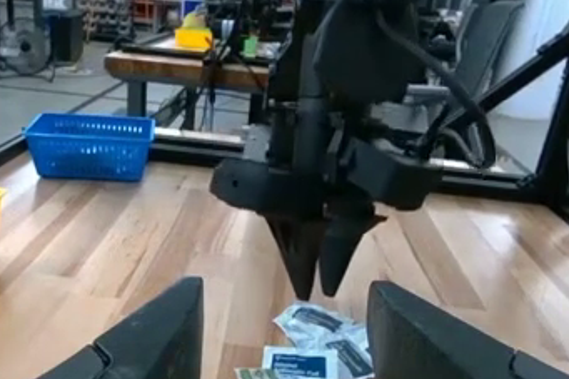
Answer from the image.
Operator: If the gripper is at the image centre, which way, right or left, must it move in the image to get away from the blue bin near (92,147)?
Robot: right
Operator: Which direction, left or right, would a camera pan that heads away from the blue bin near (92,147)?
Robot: right
